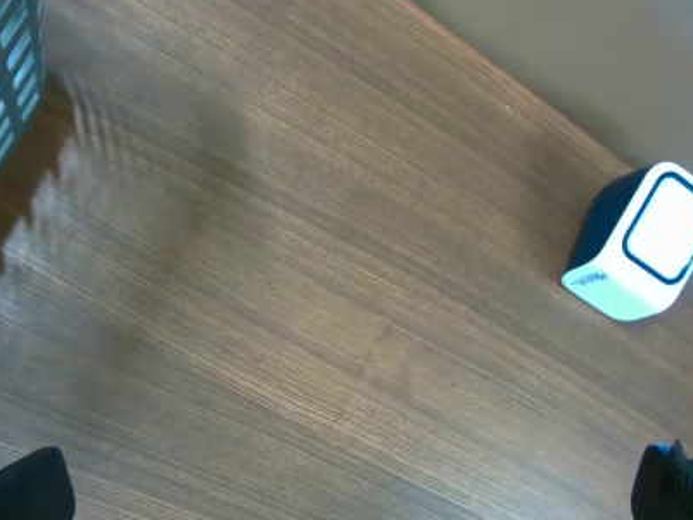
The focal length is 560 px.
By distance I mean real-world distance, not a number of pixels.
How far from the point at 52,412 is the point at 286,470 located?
163 millimetres

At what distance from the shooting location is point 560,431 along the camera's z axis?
491mm

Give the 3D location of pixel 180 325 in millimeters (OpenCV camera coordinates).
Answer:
(-119, 47, 403)

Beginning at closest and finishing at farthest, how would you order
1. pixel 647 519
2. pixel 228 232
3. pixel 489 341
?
1. pixel 647 519
2. pixel 228 232
3. pixel 489 341

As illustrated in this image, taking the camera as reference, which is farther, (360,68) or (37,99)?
(360,68)

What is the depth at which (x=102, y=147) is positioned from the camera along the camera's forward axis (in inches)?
16.19

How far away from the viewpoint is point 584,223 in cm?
54.2

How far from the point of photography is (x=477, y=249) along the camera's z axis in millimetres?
500

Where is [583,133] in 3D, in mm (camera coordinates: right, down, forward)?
(241, -128, 571)

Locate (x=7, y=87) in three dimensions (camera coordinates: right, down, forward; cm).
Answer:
(-18.1, -9.2, 30.4)

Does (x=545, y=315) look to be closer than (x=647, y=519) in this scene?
No

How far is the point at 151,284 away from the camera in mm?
403

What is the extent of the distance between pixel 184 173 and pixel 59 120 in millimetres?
92

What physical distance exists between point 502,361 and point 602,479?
146mm

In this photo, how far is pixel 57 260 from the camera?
38.6 cm

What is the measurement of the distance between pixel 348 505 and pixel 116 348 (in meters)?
0.204

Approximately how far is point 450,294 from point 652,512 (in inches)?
15.57

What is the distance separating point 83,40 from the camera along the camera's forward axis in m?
0.423

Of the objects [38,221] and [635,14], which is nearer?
[38,221]

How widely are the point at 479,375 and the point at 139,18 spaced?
398 millimetres

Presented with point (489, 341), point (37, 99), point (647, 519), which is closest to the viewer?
point (647, 519)

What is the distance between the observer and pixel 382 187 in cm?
48.1

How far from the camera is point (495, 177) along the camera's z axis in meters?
0.522
